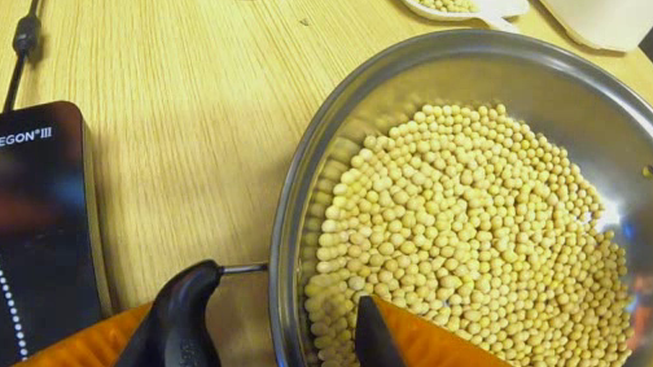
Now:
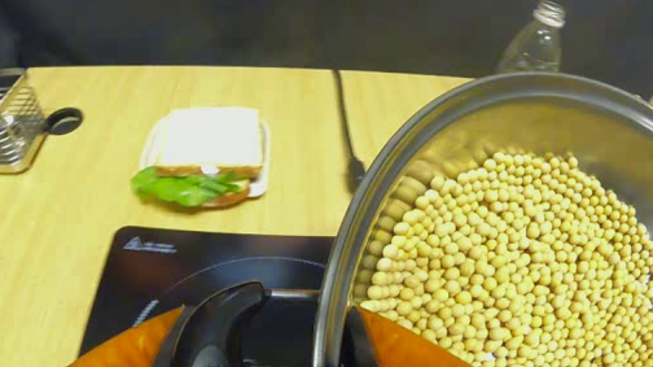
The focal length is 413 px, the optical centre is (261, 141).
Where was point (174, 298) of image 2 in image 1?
out of view
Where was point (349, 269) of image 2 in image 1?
moved
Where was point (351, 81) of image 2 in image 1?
out of view
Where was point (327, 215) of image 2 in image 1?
out of view
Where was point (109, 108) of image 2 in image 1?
out of view
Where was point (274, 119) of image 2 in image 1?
out of view
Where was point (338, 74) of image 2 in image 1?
out of view
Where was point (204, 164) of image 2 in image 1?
out of view
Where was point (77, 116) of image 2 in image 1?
out of view
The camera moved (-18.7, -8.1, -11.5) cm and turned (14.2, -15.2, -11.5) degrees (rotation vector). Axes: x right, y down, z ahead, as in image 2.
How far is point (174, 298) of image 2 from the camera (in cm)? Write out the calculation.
In image 1: out of view, so can't triangulate
Estimated depth ≈ 28.6 cm
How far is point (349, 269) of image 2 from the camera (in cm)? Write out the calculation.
In image 1: it moved, so can't triangulate
Estimated depth ≈ 12.9 cm
